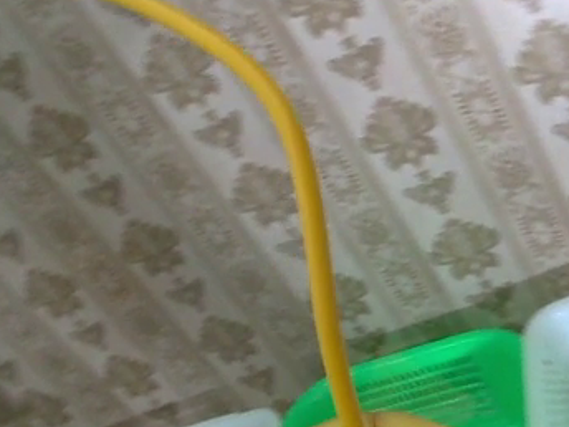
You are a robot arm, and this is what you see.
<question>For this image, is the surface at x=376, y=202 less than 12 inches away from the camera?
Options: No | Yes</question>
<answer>No</answer>
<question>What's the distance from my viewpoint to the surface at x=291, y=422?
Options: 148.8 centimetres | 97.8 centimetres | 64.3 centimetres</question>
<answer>64.3 centimetres</answer>
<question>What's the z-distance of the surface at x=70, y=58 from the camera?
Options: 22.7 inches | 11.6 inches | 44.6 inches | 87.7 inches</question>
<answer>22.7 inches</answer>
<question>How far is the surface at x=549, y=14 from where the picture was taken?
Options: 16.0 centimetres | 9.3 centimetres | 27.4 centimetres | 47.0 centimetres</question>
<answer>47.0 centimetres</answer>
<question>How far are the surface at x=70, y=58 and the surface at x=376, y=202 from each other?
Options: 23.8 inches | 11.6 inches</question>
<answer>11.6 inches</answer>
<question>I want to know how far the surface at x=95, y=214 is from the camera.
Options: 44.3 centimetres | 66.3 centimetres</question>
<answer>66.3 centimetres</answer>
